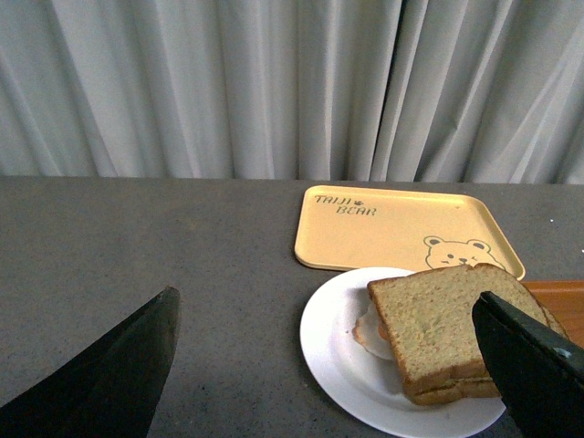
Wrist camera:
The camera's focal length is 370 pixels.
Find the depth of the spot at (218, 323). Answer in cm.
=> Its depth is about 40.5 centimeters.
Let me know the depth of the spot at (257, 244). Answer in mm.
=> It's 538 millimeters away.
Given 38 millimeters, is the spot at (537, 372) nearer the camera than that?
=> no
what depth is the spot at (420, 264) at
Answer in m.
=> Estimated at 0.497 meters.
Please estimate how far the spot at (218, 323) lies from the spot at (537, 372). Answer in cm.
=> About 36.3 centimeters, straight-line.
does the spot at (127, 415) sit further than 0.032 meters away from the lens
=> yes
